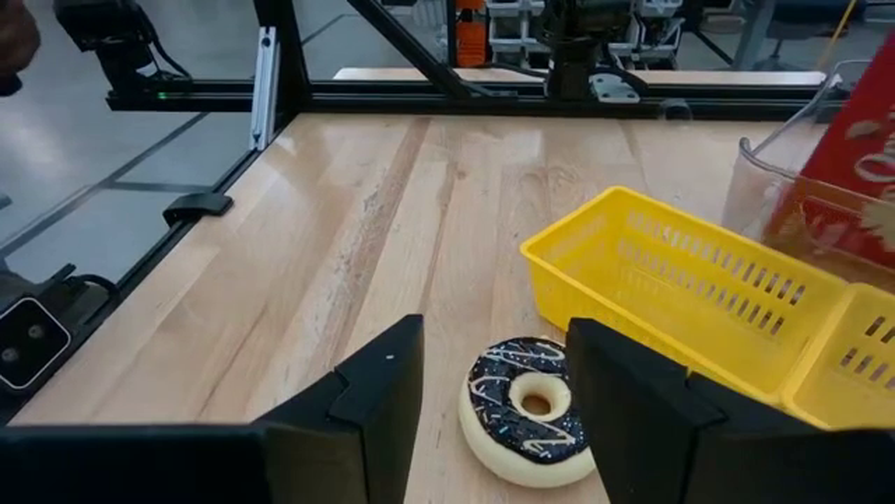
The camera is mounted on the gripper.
Q1. Cropping away the half of the image without the part of the slotted hard-plastic basket located at [641, 268], which half would be kept, right or left?
A1. right

Q2. Cutting the print down the middle and keeping only the right piece, would you still have most of the slotted hard-plastic basket located at [641, 268]?
A2. yes

